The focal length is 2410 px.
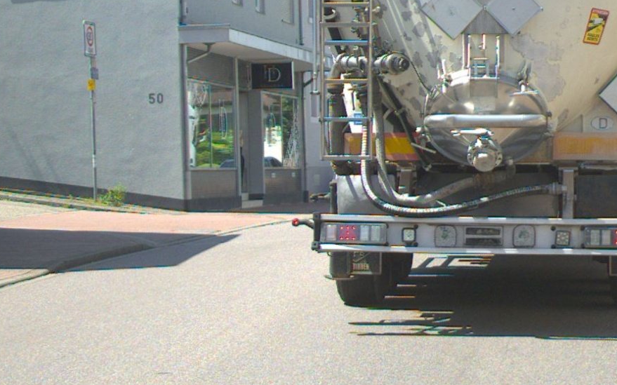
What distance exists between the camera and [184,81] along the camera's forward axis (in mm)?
48224

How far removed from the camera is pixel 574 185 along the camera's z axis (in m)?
18.8

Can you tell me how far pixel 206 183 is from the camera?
48237mm

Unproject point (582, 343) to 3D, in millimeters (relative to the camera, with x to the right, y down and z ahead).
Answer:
(1816, 999, 15900)

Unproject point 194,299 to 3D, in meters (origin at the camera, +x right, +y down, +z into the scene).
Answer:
(-0.97, 0.91, 20.52)

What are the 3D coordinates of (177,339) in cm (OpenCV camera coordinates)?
(-90, 100, 1661)

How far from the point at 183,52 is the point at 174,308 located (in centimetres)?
2884

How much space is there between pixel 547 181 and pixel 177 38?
105 feet

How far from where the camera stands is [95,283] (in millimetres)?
23445

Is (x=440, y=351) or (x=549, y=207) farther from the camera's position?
(x=549, y=207)

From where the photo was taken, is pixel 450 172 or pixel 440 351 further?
pixel 450 172

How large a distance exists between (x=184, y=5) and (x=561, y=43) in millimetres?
32645

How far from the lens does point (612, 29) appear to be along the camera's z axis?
16117 millimetres

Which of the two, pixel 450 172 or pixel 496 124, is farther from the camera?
pixel 450 172

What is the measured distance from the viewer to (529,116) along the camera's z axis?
52.3ft

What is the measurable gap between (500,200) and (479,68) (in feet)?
3.43

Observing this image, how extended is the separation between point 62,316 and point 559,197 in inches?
198

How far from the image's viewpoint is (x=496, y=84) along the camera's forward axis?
1583 cm

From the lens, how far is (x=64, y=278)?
24.8 metres

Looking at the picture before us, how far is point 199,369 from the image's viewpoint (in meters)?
14.3

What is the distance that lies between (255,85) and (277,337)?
37956mm
